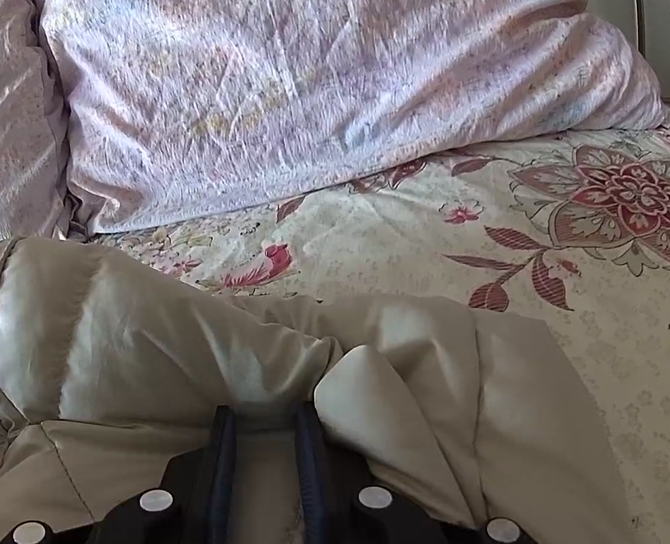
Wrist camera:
Question: What's the camera depth reading for pixel (222, 461)?
Answer: About 8.5 centimeters.

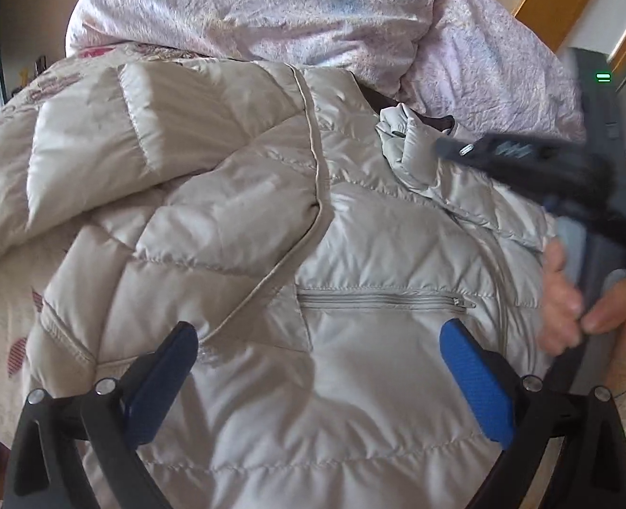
Question: What's the camera depth reading for pixel (224, 320)?
Answer: About 14.4 centimeters.

